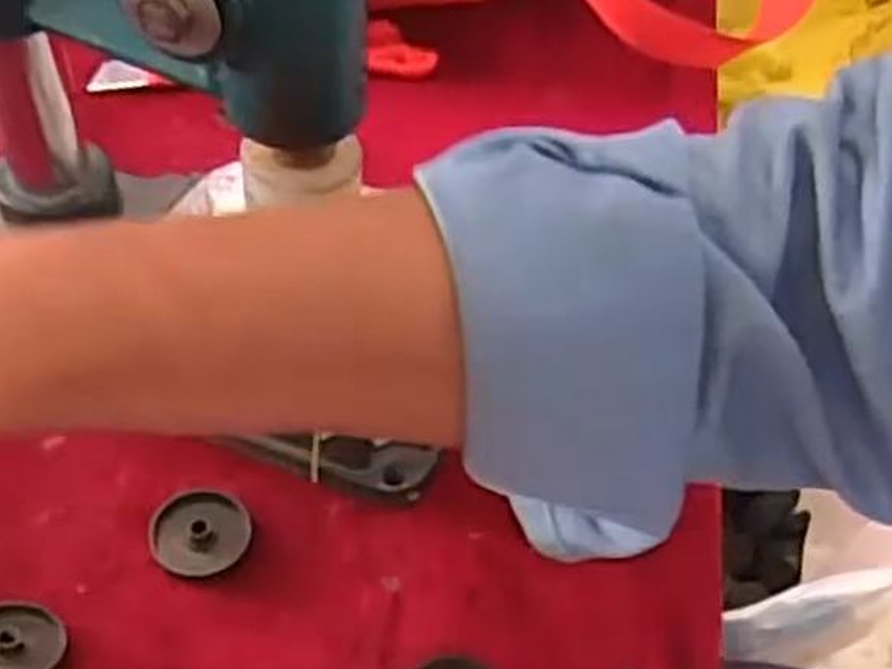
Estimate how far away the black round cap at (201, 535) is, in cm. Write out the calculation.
Edges: (149, 535), (254, 535)
Actual size ≈ 3.6 cm
Apparent size = 254 - 149 = 105 px
Focal length ≈ 1130 px
Distance from the camera = focal length × actual size / apparent size = 1130 × 3.6 / 105 = 38.7 cm
